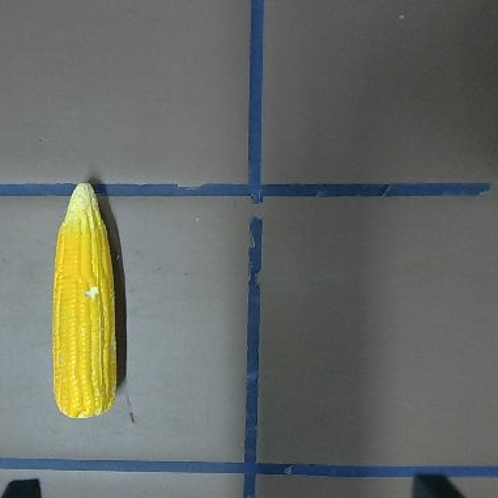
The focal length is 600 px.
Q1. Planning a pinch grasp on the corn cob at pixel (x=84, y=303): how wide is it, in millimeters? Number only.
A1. 48

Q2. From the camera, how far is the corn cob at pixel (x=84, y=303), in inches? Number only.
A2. 18.6

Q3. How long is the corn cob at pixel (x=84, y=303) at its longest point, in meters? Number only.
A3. 0.187

